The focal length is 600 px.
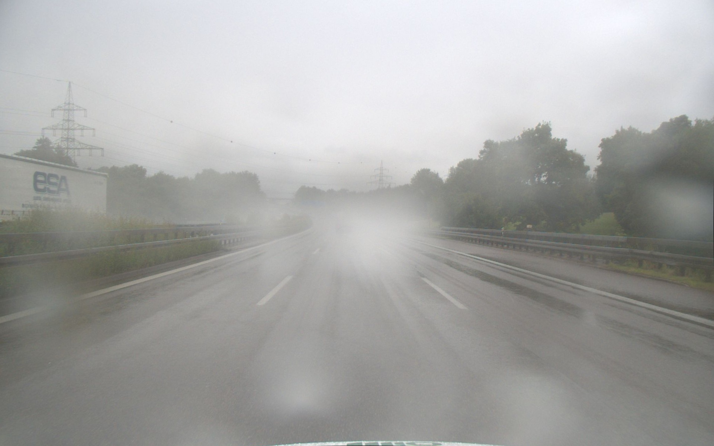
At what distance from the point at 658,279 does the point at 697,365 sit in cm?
1209

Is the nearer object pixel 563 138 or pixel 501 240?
pixel 501 240

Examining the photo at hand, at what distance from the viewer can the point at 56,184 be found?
31.1m

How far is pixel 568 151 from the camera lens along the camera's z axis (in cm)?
5085

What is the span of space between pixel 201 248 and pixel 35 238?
13089 mm

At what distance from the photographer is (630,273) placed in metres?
19.5

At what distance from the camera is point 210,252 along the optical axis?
26.9 m

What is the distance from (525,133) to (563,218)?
811 centimetres

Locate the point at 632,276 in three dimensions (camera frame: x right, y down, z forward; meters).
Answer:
(8.50, 1.72, 18.97)

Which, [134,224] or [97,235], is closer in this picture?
[97,235]

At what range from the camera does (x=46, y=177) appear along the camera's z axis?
30.1 m

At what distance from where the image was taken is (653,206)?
57677 mm

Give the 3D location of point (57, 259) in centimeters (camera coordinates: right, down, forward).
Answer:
(-676, 85, 1328)

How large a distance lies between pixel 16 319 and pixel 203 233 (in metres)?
18.4

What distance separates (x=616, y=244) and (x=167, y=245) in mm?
17544

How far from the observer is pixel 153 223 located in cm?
2344

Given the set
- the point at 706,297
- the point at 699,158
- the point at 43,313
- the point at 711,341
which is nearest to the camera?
the point at 711,341

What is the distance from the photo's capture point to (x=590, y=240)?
89.8 feet

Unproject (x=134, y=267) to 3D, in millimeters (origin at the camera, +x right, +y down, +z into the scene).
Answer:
(-6756, 1370, 17767)

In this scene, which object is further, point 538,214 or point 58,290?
point 538,214

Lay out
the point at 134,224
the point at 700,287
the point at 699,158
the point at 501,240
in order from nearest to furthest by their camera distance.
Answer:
the point at 700,287, the point at 134,224, the point at 501,240, the point at 699,158

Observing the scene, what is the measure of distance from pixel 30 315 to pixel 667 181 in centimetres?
5997

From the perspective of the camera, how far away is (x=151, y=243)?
20258 mm
